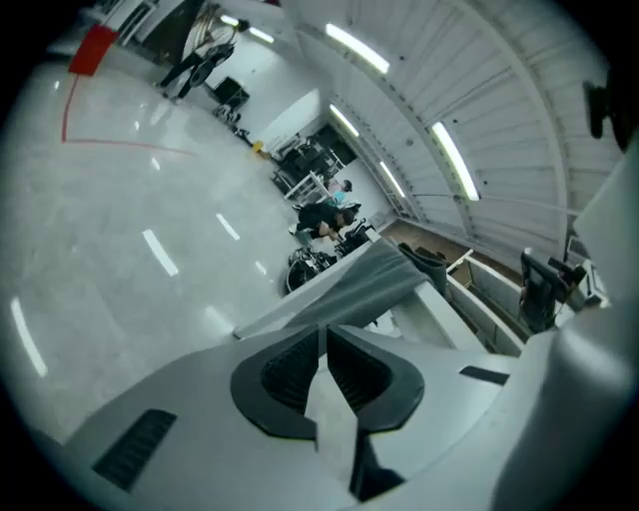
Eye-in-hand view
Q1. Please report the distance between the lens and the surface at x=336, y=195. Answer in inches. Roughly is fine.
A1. approximately 120 in

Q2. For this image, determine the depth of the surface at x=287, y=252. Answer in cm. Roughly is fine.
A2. approximately 167 cm

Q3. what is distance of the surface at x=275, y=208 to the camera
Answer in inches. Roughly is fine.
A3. approximately 86 in

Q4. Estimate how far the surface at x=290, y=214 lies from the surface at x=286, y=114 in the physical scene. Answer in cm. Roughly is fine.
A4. approximately 304 cm

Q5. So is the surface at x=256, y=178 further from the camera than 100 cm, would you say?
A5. yes

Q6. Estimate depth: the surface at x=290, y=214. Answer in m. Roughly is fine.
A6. approximately 2.60 m

